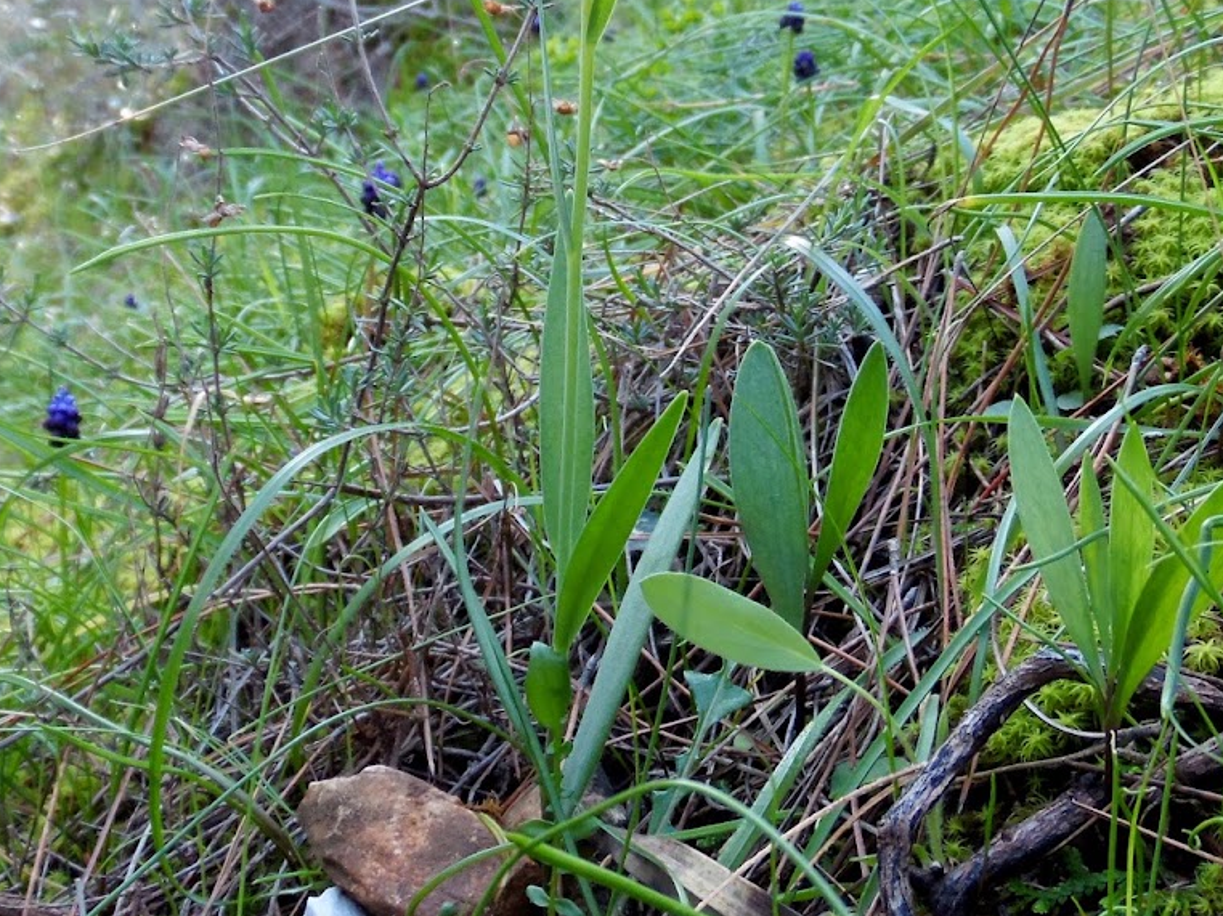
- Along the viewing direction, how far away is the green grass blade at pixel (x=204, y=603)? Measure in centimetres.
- Approximately 28 cm.
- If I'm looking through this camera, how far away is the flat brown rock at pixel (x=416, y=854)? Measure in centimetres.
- Approximately 29 cm.
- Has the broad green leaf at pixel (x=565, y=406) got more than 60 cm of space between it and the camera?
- Nope.
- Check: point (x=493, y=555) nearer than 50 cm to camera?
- Yep.
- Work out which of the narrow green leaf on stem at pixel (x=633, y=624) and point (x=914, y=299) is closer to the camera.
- The narrow green leaf on stem at pixel (x=633, y=624).
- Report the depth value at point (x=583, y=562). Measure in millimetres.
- Approximately 287 mm.
